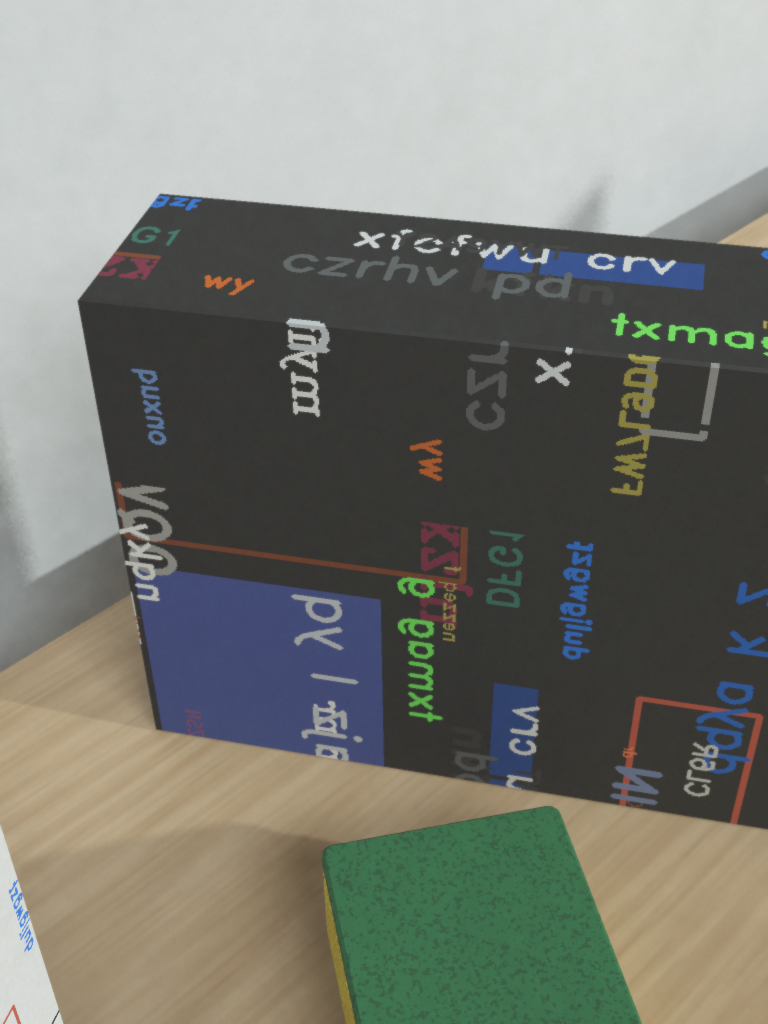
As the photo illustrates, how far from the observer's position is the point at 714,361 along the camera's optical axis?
0.307 m

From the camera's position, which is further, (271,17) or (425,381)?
(271,17)

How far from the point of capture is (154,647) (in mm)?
411

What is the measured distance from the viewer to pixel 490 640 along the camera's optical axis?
1.239ft

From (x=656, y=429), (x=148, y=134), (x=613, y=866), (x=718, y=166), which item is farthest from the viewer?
(x=718, y=166)

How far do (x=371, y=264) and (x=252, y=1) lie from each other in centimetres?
18.6

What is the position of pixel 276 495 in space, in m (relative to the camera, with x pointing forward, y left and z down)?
(0.361, 0.029, -0.004)

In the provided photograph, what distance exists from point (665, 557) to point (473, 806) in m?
0.113

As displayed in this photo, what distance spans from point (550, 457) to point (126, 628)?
0.664 ft

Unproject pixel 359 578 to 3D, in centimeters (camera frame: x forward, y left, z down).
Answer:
(37.3, 0.7, 1.9)

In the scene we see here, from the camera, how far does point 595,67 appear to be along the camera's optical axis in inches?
25.38

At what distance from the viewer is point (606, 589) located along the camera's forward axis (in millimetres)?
356

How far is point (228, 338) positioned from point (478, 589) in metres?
0.098

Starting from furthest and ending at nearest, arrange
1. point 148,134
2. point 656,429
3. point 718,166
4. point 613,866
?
point 718,166
point 148,134
point 613,866
point 656,429

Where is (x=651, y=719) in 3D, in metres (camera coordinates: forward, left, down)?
(0.384, -0.077, 0.060)

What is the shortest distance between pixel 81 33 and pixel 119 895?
0.274m

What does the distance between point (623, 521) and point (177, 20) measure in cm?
24.9

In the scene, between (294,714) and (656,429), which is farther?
(294,714)

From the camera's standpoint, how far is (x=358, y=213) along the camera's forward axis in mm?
367

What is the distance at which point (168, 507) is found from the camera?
37.2 cm

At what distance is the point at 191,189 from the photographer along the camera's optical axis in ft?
1.637

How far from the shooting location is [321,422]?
341 millimetres

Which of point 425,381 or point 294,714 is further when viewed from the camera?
point 294,714
